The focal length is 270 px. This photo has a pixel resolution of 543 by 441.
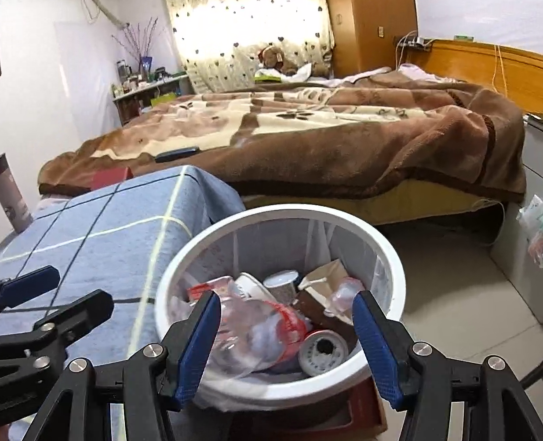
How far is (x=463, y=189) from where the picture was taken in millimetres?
648

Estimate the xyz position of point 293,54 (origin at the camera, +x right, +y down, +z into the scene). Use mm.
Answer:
(191, -1605, 2270)

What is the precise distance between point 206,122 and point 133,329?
3.053 ft

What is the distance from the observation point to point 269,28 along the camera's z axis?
2.138 meters

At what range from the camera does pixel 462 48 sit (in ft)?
3.327

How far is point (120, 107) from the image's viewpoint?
2129mm

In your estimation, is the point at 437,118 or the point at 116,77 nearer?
the point at 437,118

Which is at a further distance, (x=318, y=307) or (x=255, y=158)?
(x=255, y=158)

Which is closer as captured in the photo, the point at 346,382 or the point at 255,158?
the point at 346,382

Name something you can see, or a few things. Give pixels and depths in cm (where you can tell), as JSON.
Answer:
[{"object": "tall grey tumbler", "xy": [9, 193]}, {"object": "crumpled clear plastic bottle", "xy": [255, 333]}, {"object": "blue checked cloth", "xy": [114, 219], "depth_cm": 39.8}, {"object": "white mesh waste bin", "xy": [282, 395]}, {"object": "brown blanket", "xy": [312, 131], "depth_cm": 68.4}]

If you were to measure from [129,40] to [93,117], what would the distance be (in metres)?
0.996

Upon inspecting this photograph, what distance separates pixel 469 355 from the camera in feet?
1.739

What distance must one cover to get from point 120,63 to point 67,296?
2710 mm

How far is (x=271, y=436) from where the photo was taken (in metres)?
0.314

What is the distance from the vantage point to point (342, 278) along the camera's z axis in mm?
319

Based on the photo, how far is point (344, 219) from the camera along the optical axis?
29.9 centimetres

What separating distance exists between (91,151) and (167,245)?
0.883m

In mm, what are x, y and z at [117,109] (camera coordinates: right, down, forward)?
(-1453, -1053, 2105)
